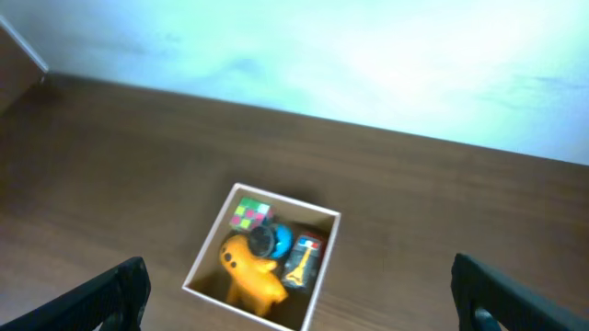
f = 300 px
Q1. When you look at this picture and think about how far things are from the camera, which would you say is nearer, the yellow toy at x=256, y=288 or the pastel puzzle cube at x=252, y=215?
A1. yellow toy

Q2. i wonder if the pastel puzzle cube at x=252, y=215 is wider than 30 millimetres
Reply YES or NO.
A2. YES.

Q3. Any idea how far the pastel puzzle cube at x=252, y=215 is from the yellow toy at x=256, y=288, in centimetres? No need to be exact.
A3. 12

